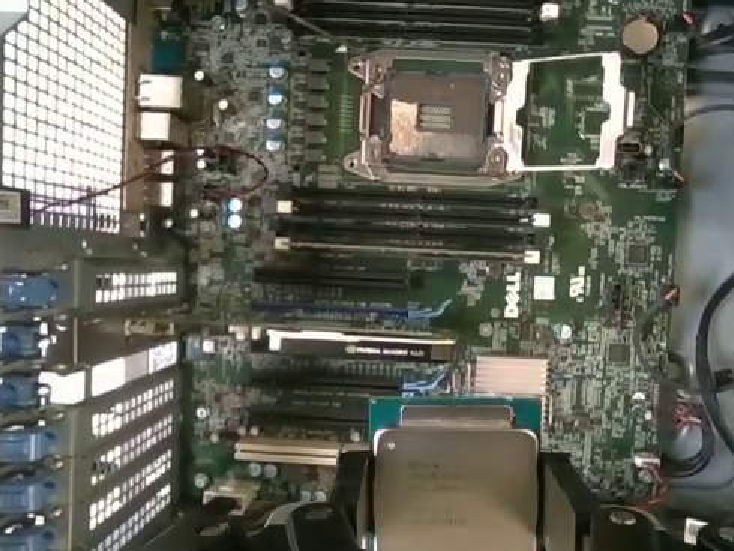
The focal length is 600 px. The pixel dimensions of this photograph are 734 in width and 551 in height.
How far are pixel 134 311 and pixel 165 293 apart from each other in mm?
36

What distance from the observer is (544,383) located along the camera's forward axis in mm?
335

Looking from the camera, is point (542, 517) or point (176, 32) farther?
point (176, 32)

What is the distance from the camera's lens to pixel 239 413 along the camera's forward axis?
0.35m

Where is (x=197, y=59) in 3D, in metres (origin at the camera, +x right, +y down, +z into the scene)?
(-0.098, -0.125, 0.354)

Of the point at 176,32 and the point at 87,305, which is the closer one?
the point at 87,305

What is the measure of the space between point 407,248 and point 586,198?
0.11 meters

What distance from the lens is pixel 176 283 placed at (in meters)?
0.35

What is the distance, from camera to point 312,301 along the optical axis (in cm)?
35.0

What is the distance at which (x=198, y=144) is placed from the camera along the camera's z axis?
35.3cm

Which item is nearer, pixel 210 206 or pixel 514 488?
pixel 514 488

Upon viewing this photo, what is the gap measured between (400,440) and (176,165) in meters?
0.25

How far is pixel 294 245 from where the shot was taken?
33.2 cm

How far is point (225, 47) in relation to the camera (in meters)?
0.35

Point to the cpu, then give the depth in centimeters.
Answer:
[454, 482], 15.2 centimeters

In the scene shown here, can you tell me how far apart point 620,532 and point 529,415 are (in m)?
0.06

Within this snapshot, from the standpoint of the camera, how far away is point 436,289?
1.132ft

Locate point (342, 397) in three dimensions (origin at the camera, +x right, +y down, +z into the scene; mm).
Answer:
(-14, 72, 350)
